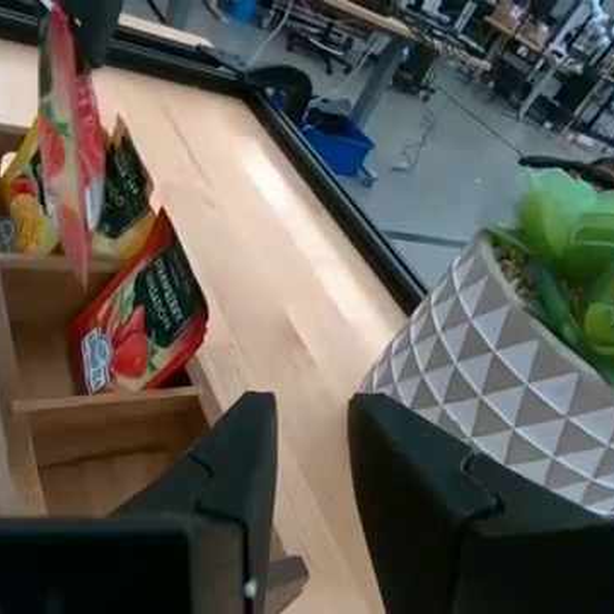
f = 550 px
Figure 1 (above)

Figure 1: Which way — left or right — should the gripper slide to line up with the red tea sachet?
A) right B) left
B
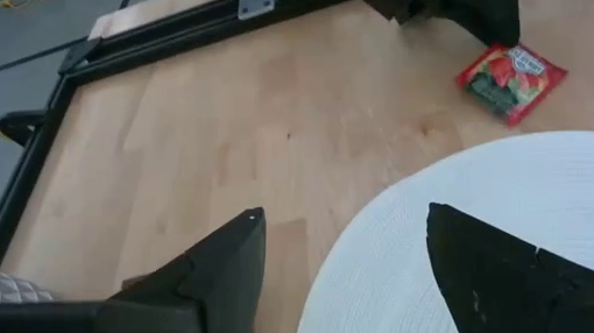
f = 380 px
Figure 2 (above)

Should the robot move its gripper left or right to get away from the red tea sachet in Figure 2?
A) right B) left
B
